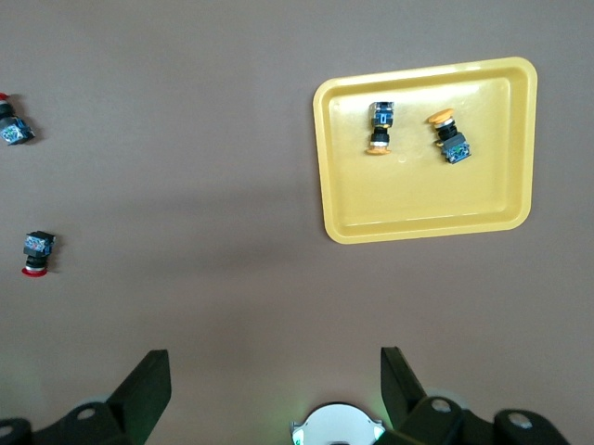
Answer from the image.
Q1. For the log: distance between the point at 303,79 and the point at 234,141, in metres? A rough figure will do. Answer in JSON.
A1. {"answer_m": 0.15}

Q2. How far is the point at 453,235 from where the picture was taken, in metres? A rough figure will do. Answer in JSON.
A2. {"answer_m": 0.62}

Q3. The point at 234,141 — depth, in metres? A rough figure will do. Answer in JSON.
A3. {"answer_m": 0.60}

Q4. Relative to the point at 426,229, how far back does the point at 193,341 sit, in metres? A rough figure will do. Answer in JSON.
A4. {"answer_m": 0.10}

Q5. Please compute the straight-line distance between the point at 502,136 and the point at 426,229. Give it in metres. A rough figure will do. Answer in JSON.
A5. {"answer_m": 0.19}

